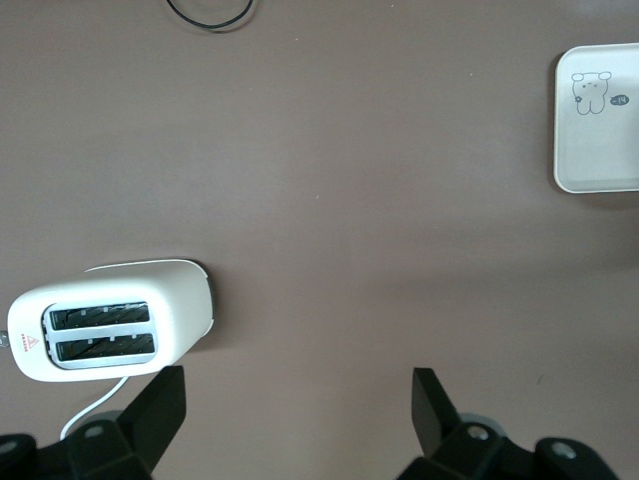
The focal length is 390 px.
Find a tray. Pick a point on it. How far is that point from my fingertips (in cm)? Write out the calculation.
Where the fingertips would meet: pixel (298, 390), depth ≈ 16.4 cm
Tray: pixel (597, 75), depth ≈ 59.7 cm
Forward = object depth - fingertip depth = 59.7 - 16.4 = 43.3 cm
Right of the fingertips ≈ 43.8 cm
Down from the fingertips ≈ -32.4 cm
Total distance = √(forward² + right² + down²) = √(43.3² + 43.8² + (-32.4)²) = 69.6 cm
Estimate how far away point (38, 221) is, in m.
0.64
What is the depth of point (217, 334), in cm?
65.4
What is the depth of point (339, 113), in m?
0.61
